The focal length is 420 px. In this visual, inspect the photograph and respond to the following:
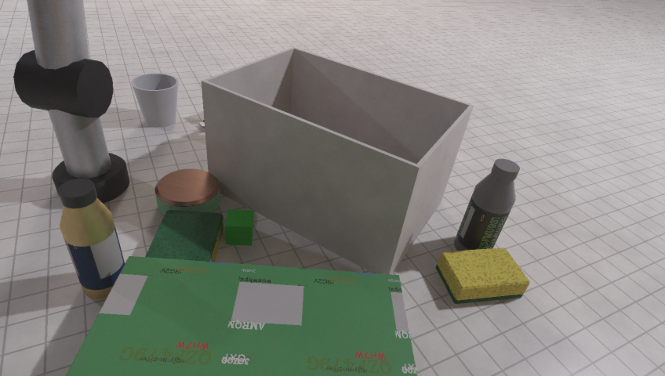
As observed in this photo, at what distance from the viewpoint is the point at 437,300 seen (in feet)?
1.650

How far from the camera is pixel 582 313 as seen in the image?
51.2cm

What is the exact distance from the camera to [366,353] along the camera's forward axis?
373 mm

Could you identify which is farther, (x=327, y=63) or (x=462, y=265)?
(x=327, y=63)

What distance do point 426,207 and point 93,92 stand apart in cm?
43.9

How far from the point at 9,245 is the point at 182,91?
477 mm

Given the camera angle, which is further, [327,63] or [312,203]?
[327,63]

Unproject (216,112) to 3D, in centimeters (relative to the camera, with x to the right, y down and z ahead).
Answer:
(-15.1, -9.8, 54.2)

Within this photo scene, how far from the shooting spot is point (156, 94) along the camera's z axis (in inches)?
27.80

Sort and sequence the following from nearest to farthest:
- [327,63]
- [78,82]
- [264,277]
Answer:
[264,277]
[78,82]
[327,63]

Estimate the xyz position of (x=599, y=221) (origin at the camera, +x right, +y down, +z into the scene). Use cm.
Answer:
(43.1, 5.4, 67.2)

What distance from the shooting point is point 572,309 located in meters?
0.516

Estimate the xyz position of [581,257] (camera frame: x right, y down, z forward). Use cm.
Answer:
(35.6, 9.9, 59.6)

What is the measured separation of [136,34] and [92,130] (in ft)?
2.387

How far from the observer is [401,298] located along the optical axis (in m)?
0.427

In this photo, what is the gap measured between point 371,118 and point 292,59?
0.533 ft

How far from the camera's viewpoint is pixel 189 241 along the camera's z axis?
49.7cm

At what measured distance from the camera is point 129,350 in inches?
13.79

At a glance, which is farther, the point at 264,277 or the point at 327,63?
the point at 327,63

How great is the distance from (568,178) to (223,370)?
699 millimetres

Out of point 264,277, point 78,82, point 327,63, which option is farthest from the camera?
point 327,63

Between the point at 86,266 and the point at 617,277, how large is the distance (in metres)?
0.658

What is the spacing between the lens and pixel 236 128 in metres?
0.535
